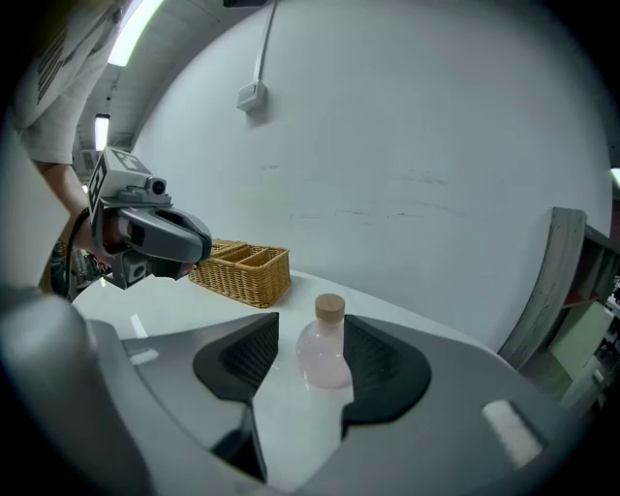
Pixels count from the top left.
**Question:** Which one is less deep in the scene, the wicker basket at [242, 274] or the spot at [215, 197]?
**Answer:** The wicker basket at [242, 274]

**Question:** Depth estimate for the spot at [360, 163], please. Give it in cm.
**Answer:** 33.4 cm

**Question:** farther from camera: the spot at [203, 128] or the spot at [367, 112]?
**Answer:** The spot at [203, 128]

